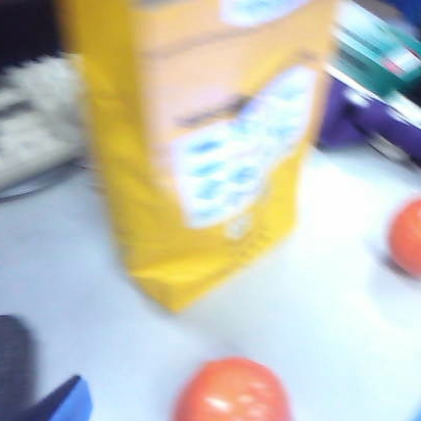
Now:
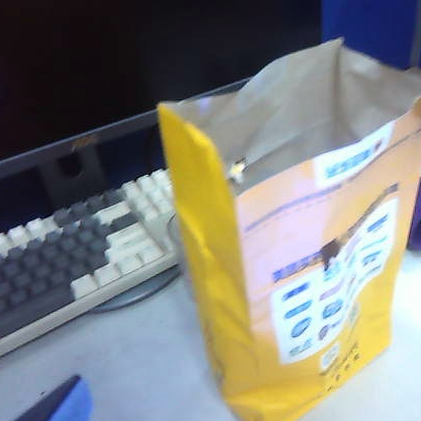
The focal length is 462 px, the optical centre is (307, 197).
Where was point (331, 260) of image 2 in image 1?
[244, 118]
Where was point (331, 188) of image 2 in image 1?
[241, 28]
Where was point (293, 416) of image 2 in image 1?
[203, 292]
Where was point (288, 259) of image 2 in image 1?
[196, 105]
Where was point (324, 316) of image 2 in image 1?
[235, 181]
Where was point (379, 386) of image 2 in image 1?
[287, 266]
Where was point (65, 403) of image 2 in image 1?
on the gripper
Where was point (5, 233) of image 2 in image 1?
out of view
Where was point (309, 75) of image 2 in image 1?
out of view
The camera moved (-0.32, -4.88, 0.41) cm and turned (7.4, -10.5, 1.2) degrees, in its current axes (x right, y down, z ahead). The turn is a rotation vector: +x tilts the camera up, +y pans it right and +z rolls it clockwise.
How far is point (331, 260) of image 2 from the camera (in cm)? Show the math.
Match in image 1: (244, 118)
Lens distortion: small
With the camera's turn undone = (244, 118) rotated by (-7.4, 10.5, -1.2) degrees = (328, 179)
Disparity in y = 179 - 260 = -81 px
Pixels from centre = 179 - 197 = -18 px
Depth = (focal length × move down - pixels from centre × move ahead) / disparity = (462 × (-4.88) - (-18) × 0.41) / (-81) = (-2254.56 - (-7.38)) / (-81) = -2247.18 / (-81) = 27.7 cm
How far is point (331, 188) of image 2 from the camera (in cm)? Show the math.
Match in image 1: (241, 28)
Lens distortion: small
With the camera's turn undone = (241, 28) rotated by (-7.4, 10.5, -1.2) degrees = (324, 95)
Disparity in y = 95 - 188 = -93 px
Pixels from centre = 95 - 197 = -102 px
Depth = (focal length × move down - pixels from centre × move ahead) / disparity = (462 × (-4.88) - (-102) × 0.41) / (-93) = (-2254.56 - (-41.82)) / (-93) = -2212.74 / (-93) = 23.8 cm
